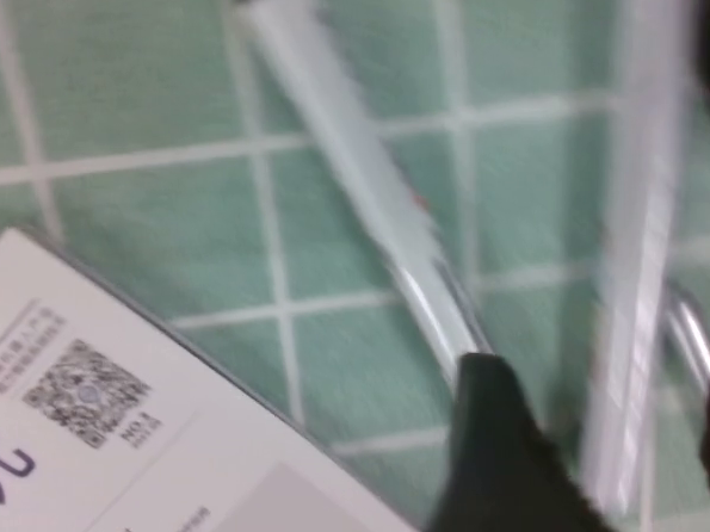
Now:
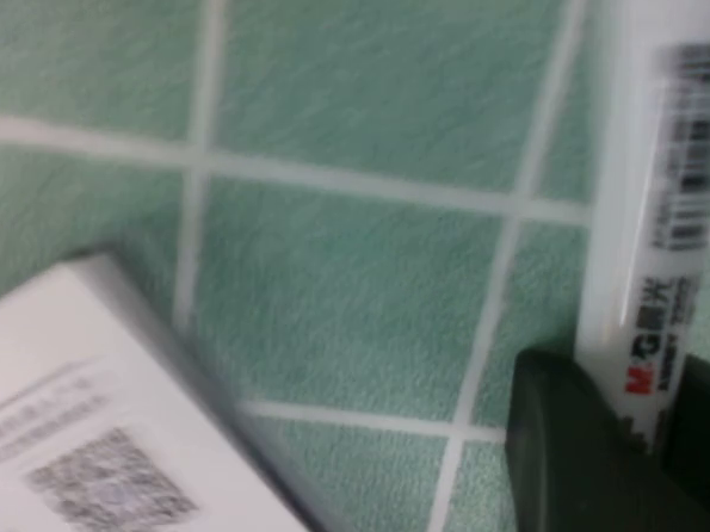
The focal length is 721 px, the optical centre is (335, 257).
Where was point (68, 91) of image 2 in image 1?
out of view
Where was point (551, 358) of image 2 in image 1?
on the gripper
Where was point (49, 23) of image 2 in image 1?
out of view
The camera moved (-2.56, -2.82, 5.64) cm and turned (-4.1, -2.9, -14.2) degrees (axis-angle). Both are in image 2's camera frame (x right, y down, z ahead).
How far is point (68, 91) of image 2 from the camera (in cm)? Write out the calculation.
In image 1: out of view, so can't triangulate
Depth ≈ 9.2 cm
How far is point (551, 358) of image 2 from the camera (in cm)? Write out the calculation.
In image 1: it moves with the camera, so can't triangulate
Depth ≈ 10.8 cm
